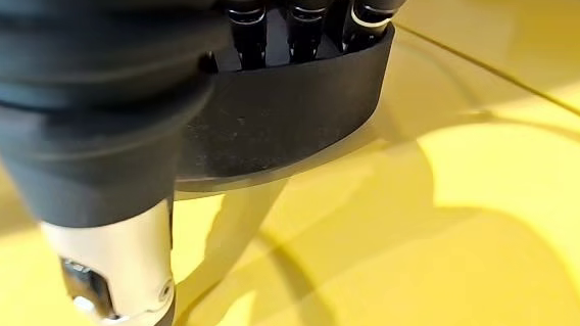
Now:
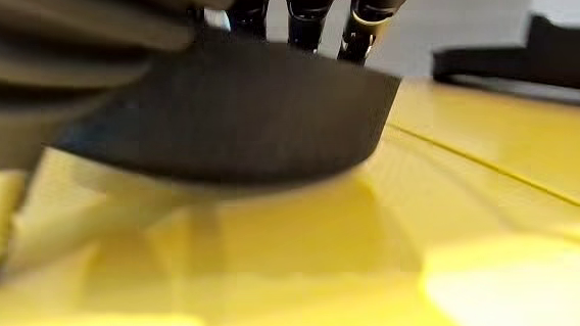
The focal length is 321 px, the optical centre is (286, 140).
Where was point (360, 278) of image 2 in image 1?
[378, 160]
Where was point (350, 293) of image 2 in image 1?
[371, 169]
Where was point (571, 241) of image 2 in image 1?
[521, 124]
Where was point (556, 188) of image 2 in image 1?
[528, 84]
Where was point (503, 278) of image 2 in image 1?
[467, 151]
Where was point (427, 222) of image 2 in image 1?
[424, 121]
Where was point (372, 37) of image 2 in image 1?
on the gripper
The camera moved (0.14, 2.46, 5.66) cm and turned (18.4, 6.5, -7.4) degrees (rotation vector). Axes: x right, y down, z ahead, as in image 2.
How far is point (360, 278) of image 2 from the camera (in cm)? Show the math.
Match in image 1: (378, 160)
Lens distortion: small
With the camera's turn undone = (378, 160) rotated by (-18.4, -6.5, 7.4) degrees = (335, 278)
Disparity in x = 335 - 360 = -25 px
Pixels from centre = 335 - 286 = 49 px
Depth = (focal length * move right - pixels from centre * move ahead) / disparity = (321 * 0.14 - 49 * 5.66) / (-25) = (44.94 - 277.34) / (-25) = -232.4 / (-25) = 9.3 cm
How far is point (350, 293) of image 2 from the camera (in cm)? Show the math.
Match in image 1: (371, 169)
Lens distortion: small
With the camera's turn undone = (371, 169) rotated by (-18.4, -6.5, 7.4) degrees = (327, 287)
Disparity in x = 327 - 350 = -23 px
Pixels from centre = 327 - 286 = 41 px
Depth = (focal length * move right - pixels from centre * move ahead) / disparity = (321 * 0.14 - 41 * 5.66) / (-23) = (44.94 - 232.06) / (-23) = -187.12 / (-23) = 8.1 cm
